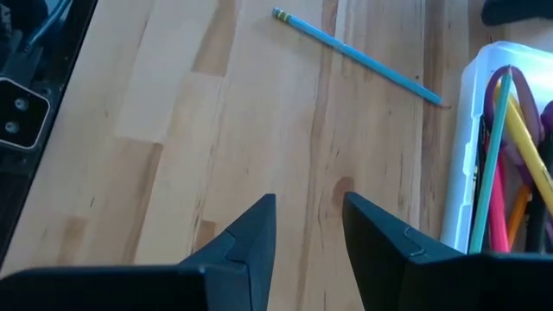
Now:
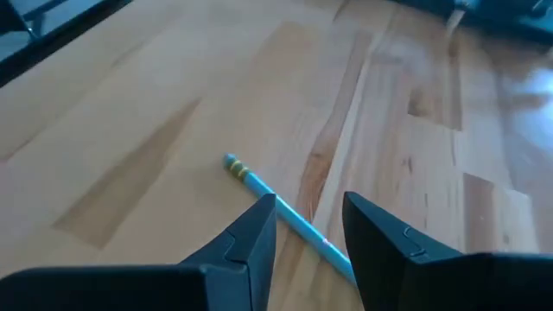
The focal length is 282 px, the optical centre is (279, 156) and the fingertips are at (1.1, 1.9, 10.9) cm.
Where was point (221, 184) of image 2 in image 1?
[275, 27]
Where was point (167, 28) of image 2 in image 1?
out of view
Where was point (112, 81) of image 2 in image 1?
out of view
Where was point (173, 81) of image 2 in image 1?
out of view
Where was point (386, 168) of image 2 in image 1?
out of view
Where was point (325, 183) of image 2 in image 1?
[337, 12]
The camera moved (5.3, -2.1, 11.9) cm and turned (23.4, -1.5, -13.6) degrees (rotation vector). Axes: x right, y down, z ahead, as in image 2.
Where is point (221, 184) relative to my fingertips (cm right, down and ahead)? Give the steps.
Match in image 1: (275, 27)
Lens distortion: small
Corrected for the turn = (275, 27) rotated by (-23.4, 1.5, 13.6) degrees = (297, 152)
Disparity in x = 297 - 221 = 76 px
Pixels from centre = 297 - 279 = 18 px
Depth = (focal length × move right - pixels from centre × move ahead) / disparity = (282 × 5.3 - 18 × 11.9) / 76 = (1494.6 - 214.2) / 76 = 1280.4 / 76 = 16.8 cm
Right of the camera = (x - centre x) × depth / focal length = (221 - 279) × 16.8 / 282 = -3.5 cm
Down from the camera = (y - centre y) × depth / focal length = (184 - 156) × 16.8 / 282 = 1.7 cm
From the fingertips = (right, down, depth) - fingertips = (-3.5, 1.7, 16.8) - (1.1, 1.9, 10.9) = (-4.6, -0.2, 5.9) cm
Is that point where the fingertips would close? no
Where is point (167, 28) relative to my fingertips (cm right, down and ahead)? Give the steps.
Match in image 1: out of view, so can't triangulate
Estimated depth ≈ 24.9 cm
Right of the camera ≈ -10.0 cm
Down from the camera ≈ -11.5 cm
From the fingertips = (right, down, depth) - fingertips = (-10.0, -11.5, 24.9) - (1.1, 1.9, 10.9) = (-11.1, -13.4, 14.0) cm
Is that point where the fingertips would close? no
